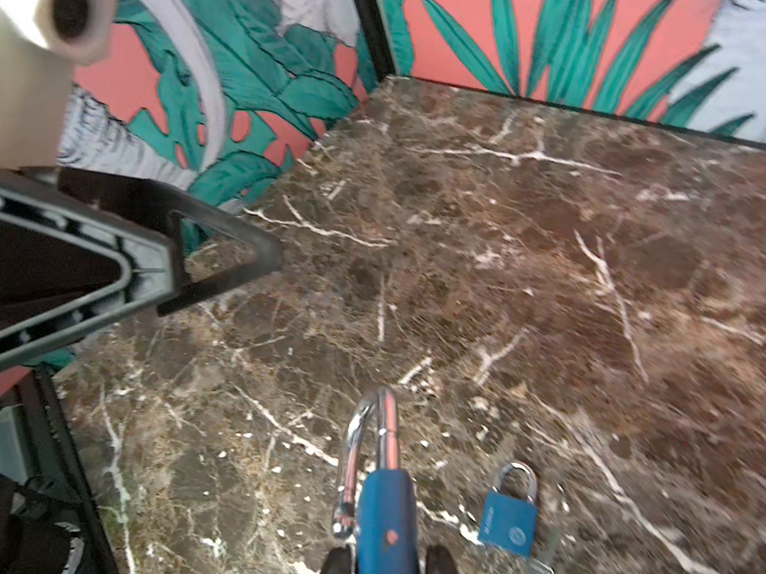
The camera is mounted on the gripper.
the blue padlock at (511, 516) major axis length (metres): 0.06
